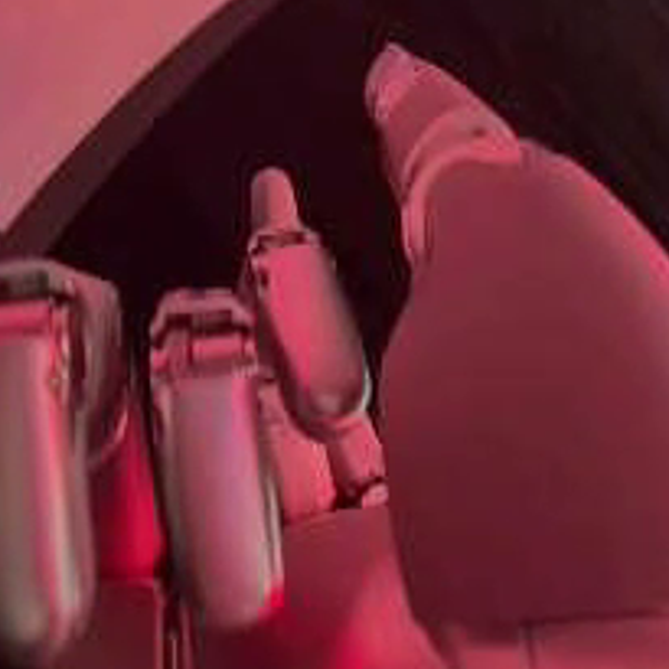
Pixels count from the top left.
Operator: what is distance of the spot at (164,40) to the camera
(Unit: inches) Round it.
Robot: About 10in.
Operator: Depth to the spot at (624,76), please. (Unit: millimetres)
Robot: About 930mm.
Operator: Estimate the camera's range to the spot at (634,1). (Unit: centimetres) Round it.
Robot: About 103cm.
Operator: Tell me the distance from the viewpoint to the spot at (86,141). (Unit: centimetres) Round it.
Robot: About 24cm.
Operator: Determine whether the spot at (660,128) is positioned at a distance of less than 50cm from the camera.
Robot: No.
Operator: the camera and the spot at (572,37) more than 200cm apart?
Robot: No.
